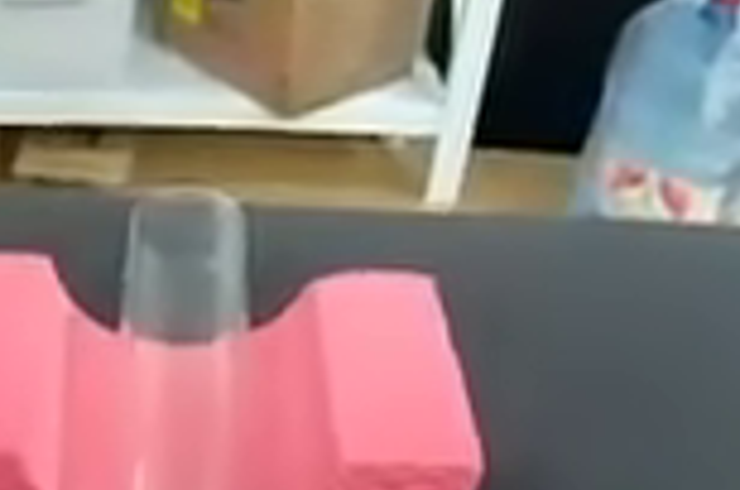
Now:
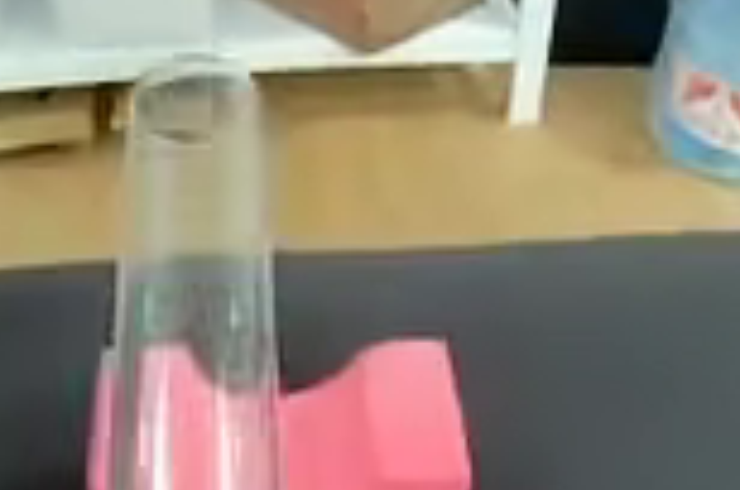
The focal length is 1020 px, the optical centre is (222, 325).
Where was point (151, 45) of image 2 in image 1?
[61, 89]
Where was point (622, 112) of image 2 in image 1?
[544, 199]
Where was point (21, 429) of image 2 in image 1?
out of view
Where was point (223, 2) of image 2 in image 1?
[139, 51]
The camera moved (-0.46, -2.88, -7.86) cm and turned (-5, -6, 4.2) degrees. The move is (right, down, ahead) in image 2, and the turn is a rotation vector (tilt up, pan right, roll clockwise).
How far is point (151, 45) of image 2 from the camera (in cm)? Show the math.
Same point in image 1: (61, 89)
Lens distortion: too large to triangulate
Depth by eye: about 151.3 cm
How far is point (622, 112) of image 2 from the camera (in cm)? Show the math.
Same point in image 1: (544, 199)
Lens distortion: too large to triangulate
Depth by eye: about 160.4 cm
